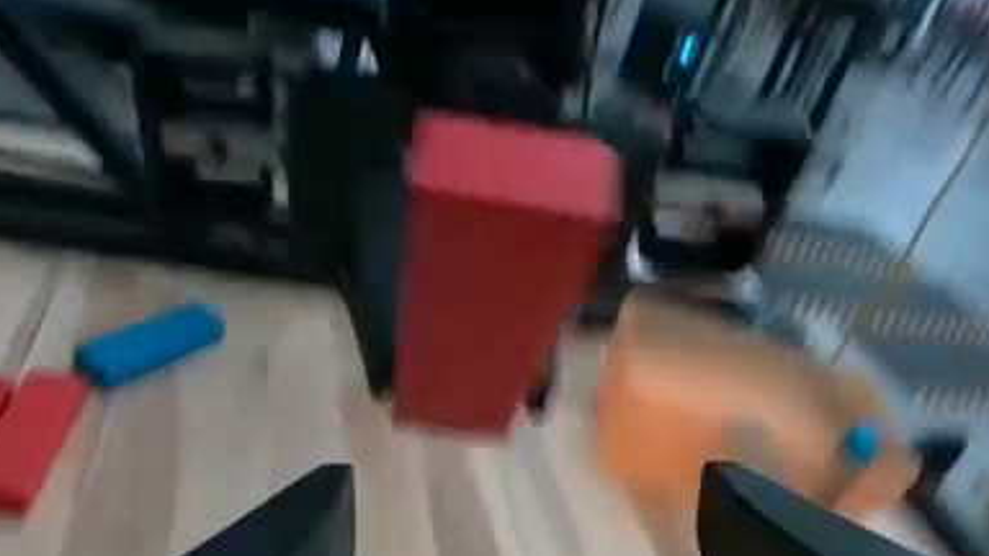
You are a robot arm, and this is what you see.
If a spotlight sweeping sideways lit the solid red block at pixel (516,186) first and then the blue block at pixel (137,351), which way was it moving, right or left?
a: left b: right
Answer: a
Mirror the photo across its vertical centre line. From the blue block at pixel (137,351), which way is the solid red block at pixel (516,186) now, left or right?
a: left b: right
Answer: a
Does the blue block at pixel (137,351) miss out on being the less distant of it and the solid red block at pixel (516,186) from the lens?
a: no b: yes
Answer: b
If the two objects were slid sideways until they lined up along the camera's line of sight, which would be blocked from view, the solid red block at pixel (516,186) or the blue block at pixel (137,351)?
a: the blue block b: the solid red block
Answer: a
